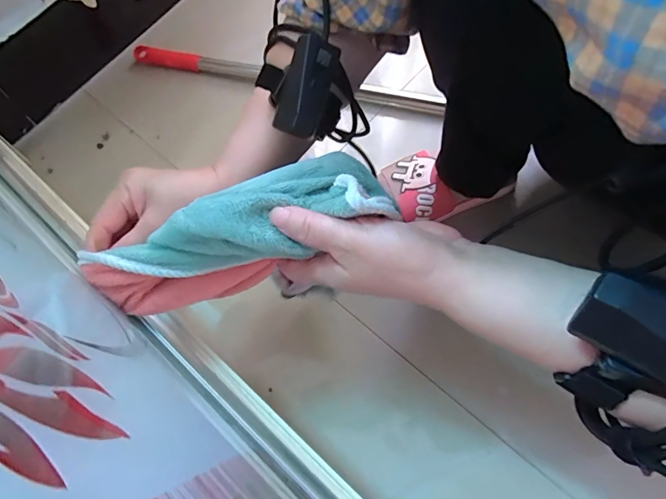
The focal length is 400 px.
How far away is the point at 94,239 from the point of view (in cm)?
29.8

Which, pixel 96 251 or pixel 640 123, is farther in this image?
pixel 96 251

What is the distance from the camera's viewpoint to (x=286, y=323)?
0.519m

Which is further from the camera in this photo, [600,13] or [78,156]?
[78,156]

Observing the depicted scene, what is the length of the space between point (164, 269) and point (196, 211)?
0.057m

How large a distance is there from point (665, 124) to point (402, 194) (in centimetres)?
38.4

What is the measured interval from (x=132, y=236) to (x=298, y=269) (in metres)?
0.135

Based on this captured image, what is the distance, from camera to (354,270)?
0.837ft

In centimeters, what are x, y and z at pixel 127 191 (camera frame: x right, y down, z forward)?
(-16.2, -4.6, 30.2)

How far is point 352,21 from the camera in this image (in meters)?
0.300

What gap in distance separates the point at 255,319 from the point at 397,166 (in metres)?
0.282

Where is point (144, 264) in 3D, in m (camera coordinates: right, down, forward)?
(-0.143, 0.011, 0.291)

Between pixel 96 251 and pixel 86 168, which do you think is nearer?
pixel 96 251

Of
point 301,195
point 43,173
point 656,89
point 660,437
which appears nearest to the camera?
point 656,89

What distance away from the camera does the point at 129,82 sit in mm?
660

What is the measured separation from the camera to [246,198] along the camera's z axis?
0.266 meters

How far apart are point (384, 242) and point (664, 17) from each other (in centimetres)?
14.9

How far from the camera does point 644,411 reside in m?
0.213

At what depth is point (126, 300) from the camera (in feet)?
1.021

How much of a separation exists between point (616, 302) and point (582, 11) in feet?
0.384

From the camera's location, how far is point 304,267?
0.974 ft

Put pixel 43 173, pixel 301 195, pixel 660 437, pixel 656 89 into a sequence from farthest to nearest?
pixel 43 173
pixel 301 195
pixel 660 437
pixel 656 89

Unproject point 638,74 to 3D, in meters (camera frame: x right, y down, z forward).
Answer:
(0.102, -0.059, 0.147)
